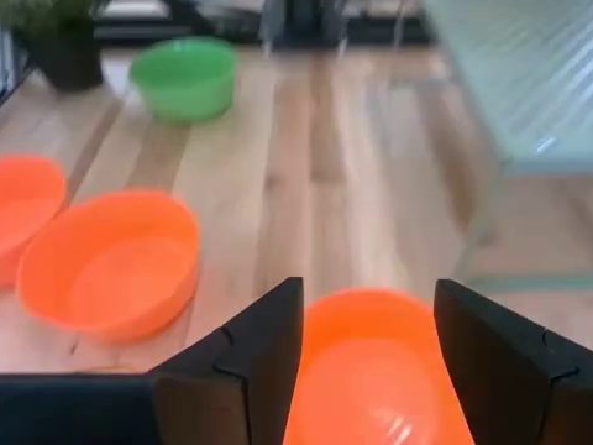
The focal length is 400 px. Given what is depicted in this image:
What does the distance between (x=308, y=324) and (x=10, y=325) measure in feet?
0.730

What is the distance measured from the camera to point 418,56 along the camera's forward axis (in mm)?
554

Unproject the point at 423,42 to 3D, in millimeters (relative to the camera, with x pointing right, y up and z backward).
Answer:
(189, 267, -582)

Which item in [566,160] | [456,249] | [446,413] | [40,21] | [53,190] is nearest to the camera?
[566,160]

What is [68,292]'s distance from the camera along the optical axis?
314 mm

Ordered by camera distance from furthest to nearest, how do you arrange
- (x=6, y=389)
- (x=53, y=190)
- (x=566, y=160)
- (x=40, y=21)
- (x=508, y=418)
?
(x=40, y=21)
(x=53, y=190)
(x=566, y=160)
(x=508, y=418)
(x=6, y=389)

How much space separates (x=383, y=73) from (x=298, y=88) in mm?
118

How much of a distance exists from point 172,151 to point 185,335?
0.216m

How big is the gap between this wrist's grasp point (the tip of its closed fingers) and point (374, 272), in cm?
21.7

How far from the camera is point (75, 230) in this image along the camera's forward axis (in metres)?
0.323

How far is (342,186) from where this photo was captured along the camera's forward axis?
1.272ft

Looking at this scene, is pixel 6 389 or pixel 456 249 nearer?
pixel 6 389

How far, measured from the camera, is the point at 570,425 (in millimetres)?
52

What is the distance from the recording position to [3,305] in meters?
0.320

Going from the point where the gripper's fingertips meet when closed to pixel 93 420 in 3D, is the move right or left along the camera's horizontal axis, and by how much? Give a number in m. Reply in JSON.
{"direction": "left", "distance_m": 0.039}

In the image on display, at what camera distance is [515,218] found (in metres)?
0.349

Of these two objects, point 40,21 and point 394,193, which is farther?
point 40,21

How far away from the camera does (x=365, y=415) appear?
0.248m

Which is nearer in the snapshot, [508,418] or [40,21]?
[508,418]

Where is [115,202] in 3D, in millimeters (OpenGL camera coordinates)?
(-142, 16, -329)

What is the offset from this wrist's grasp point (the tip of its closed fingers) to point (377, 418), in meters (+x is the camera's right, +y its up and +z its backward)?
(0.031, -0.103, -0.139)

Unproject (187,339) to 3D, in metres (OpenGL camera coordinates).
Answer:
(-0.077, -0.083, -0.292)

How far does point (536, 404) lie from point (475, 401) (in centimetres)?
2.2

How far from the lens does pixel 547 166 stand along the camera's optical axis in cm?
20.6

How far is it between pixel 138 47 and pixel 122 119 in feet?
0.596

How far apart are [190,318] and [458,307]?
0.249 m

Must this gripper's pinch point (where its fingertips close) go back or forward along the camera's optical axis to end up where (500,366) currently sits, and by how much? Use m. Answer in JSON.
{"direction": "back", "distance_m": 0.038}
